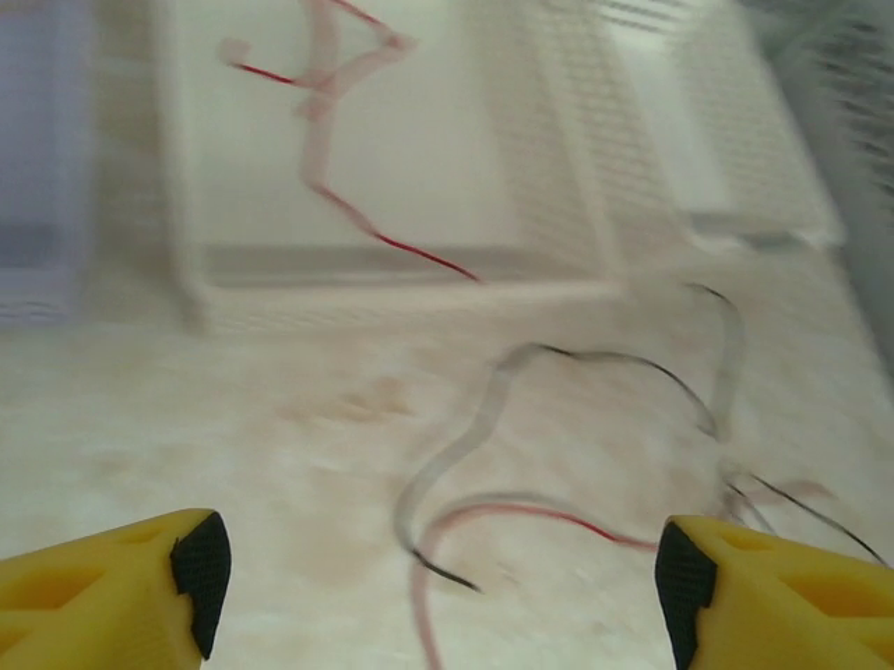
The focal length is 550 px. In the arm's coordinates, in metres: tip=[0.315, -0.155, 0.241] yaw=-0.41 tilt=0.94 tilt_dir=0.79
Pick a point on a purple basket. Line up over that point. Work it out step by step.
Purple basket: at (45, 38)
Spot straight below the gripper: (246, 556)
Gap right in the image ≈ -0.155 m
Gap up in the image ≈ 0.282 m
Image right, in the arm's axes = (cos(yaw), sin(yaw)) = (cos(-0.41), sin(-0.41)) = (0.917, -0.399)
Image up, in the arm's axes = (-sin(yaw), cos(yaw)) = (0.399, 0.917)
Move = gap right · image right + gap up · image up = -0.155 · (0.917, -0.399) + 0.282 · (0.399, 0.917) = (-0.030, 0.320) m
Goal = tip + move = (0.315, -0.155) + (-0.030, 0.320) = (0.285, 0.165) m
Length of the move = √((-0.030)² + 0.320²) = 0.321 m
Lined up to begin with (within 0.02 m)? 0.321 ≥ 0.02, so no
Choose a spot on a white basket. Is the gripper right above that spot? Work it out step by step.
White basket: at (507, 152)
Spot straight below the gripper: (246, 556)
Gap right in the image ≈ 0.154 m
Gap up in the image ≈ 0.300 m
Image right, in the arm's axes = (cos(yaw), sin(yaw)) = (cos(-0.41), sin(-0.41)) = (0.917, -0.399)
Image up, in the arm's axes = (-sin(yaw), cos(yaw)) = (0.399, 0.917)
Move = gap right · image right + gap up · image up = 0.154 · (0.917, -0.399) + 0.300 · (0.399, 0.917) = (0.261, 0.214) m
Goal = tip + move = (0.315, -0.155) + (0.261, 0.214) = (0.576, 0.059) m
Length of the move = √(0.261² + 0.214²) = 0.338 m
Lined up (within 0.02 m)? 0.338 ≥ 0.02, so no
